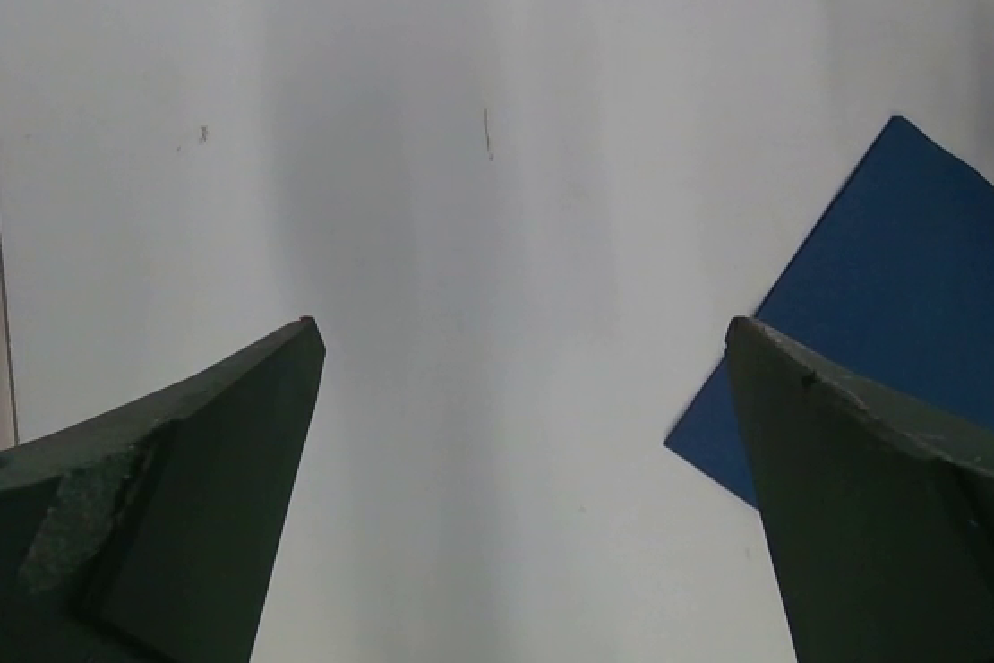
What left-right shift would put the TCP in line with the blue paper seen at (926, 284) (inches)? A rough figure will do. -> 8 in to the right to line up with the blue paper seen at (926, 284).
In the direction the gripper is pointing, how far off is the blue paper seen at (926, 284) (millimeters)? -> About 125 mm, forward only.
